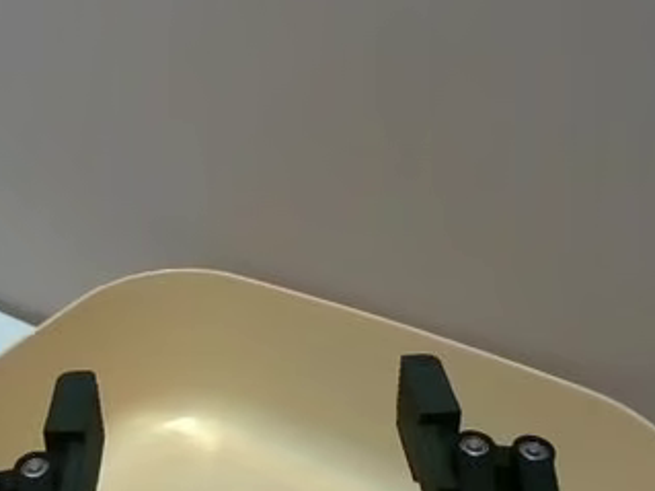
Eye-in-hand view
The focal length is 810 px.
<question>Is the gap between the camera and point 341,356 smaller than 20 inches?</question>
<answer>yes</answer>
<question>Is the gap between the camera and point 561,218 smaller than 7.2 inches?</question>
<answer>no</answer>
<question>Is the gap between the camera and point 343,179 smaller than 5.5 inches?</question>
<answer>no</answer>
<question>Is the gap between the camera and point 130,346 smaller than 30 inches?</question>
<answer>yes</answer>
